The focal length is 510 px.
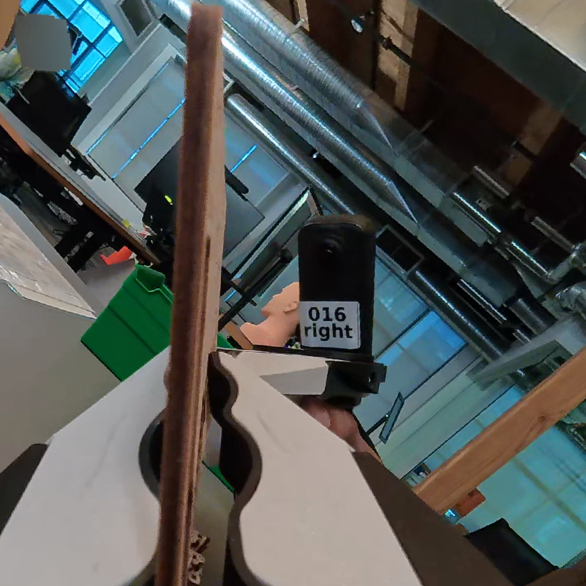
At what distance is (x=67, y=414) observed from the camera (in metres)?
0.348

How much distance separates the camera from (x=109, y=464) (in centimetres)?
8.2

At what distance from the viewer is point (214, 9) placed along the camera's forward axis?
6.4 cm

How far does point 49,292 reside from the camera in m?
0.559

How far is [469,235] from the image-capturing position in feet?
16.859

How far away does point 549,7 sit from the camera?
107.19 inches

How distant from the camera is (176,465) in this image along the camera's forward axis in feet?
0.239

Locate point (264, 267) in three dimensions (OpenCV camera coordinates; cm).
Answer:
(-9.6, -5.0, 146.9)

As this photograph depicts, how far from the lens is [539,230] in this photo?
444.6 centimetres

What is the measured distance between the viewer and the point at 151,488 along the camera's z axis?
7.8 cm
